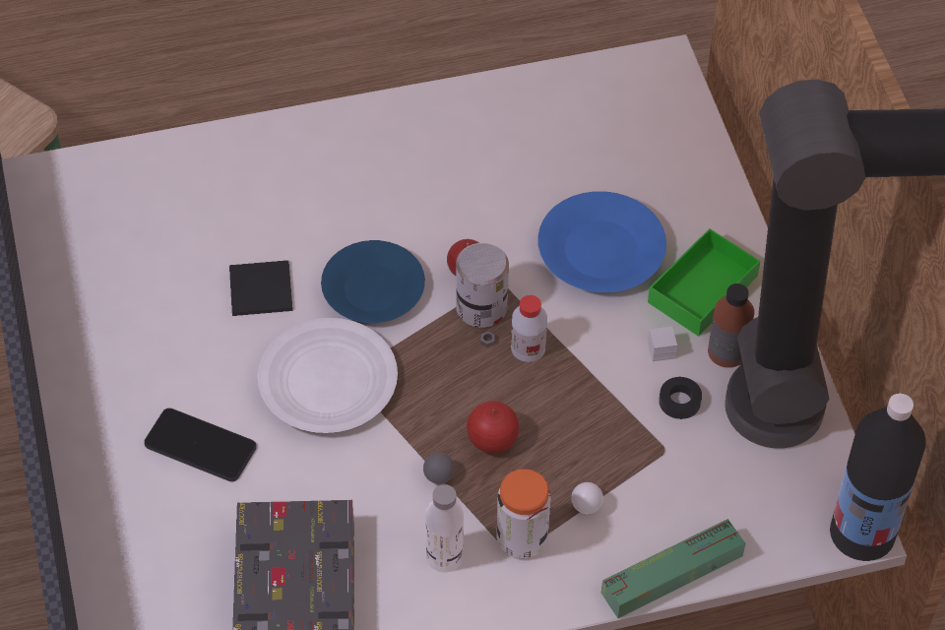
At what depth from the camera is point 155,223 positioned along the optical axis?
127.33 inches

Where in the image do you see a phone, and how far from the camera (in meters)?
(200,444), 2.997 meters

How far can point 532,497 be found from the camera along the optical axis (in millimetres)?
2811

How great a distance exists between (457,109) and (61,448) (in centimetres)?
82.5

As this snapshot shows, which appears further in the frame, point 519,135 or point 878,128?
point 519,135

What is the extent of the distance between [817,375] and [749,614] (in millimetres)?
792

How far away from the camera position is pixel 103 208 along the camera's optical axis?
10.666 feet

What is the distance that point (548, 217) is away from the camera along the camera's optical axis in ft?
10.561

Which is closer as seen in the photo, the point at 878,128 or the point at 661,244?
the point at 878,128

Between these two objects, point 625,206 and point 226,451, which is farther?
point 625,206

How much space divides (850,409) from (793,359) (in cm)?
33.9

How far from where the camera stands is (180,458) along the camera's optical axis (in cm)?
298.3

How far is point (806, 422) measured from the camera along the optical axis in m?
2.993

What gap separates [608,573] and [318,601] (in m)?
0.391

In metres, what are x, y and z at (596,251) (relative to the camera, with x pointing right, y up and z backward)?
(0.181, 0.093, -3.205)

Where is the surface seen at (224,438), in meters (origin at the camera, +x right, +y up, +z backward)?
(-0.341, -0.170, -3.003)

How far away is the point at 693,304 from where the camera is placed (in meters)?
3.150

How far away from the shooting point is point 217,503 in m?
2.951
